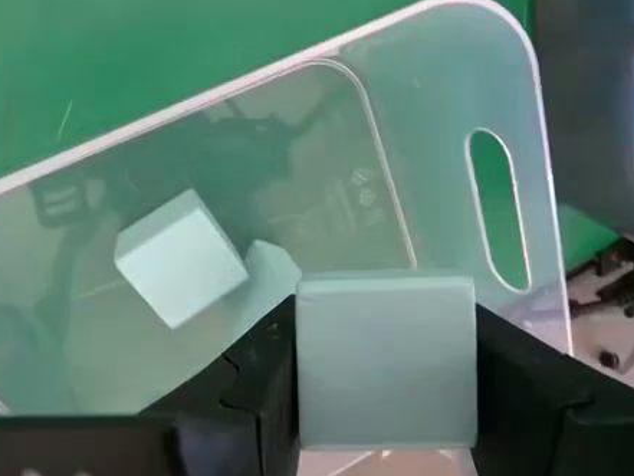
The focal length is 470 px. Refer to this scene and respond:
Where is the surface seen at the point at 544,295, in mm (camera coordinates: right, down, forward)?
(71, 18, 143)

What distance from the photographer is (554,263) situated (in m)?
0.133

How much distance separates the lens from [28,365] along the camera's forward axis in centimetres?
17.5

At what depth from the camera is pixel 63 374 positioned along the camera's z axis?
0.181 meters

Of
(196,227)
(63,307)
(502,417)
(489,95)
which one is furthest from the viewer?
(63,307)

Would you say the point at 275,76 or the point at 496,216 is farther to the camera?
the point at 496,216

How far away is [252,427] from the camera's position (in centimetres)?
5.7

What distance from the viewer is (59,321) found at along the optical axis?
173 mm

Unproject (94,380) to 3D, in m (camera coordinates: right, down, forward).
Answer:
(-0.088, 0.056, 0.186)

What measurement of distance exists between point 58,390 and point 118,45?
0.429 ft

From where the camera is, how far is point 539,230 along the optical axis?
0.131 meters

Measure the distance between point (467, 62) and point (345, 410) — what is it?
94 mm

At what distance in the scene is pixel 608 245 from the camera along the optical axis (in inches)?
10.32

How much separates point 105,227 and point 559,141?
0.635ft

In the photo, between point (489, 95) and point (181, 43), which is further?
point (181, 43)

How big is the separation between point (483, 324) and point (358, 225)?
12.0 cm

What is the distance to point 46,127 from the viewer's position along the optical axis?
0.148 metres
